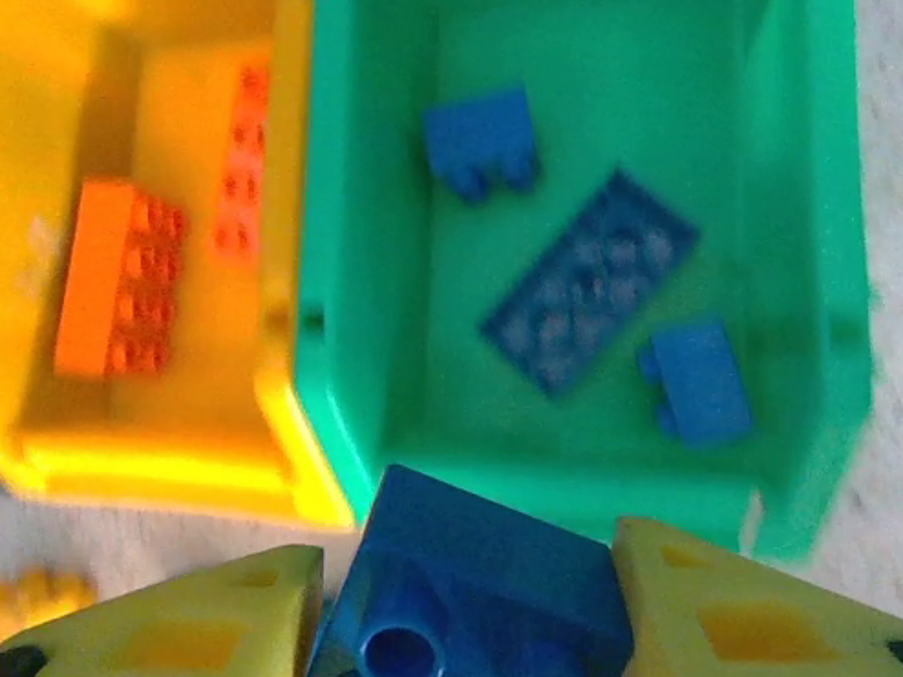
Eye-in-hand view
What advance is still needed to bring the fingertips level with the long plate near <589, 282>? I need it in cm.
Around 12.2 cm forward.
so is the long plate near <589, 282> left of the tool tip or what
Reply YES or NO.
NO.
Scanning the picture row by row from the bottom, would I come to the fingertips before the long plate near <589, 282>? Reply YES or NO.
YES.
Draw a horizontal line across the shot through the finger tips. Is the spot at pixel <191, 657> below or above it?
The spot at pixel <191, 657> appears below the finger tips in the shot.
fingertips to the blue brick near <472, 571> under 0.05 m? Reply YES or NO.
YES.
